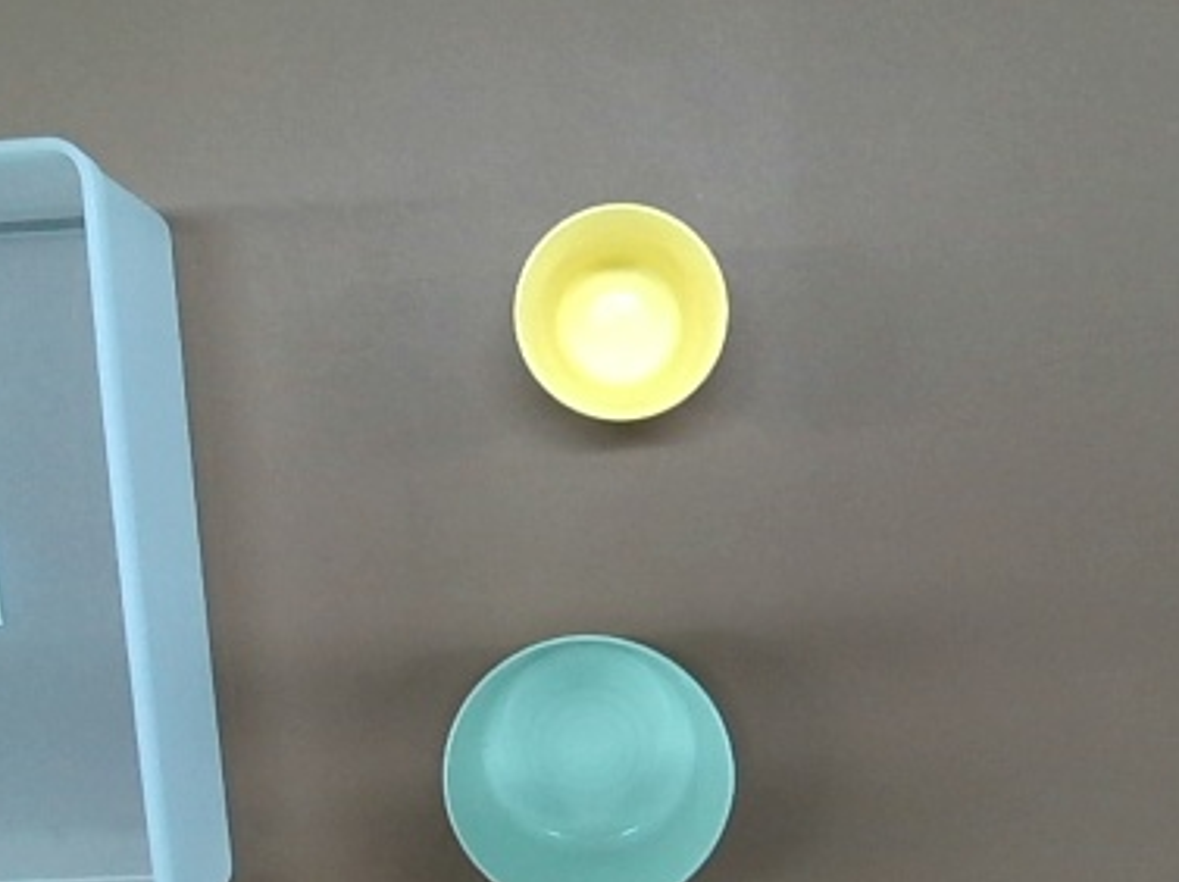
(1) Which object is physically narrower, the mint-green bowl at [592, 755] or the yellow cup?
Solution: The yellow cup
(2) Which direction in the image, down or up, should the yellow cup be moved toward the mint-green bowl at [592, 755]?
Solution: Down
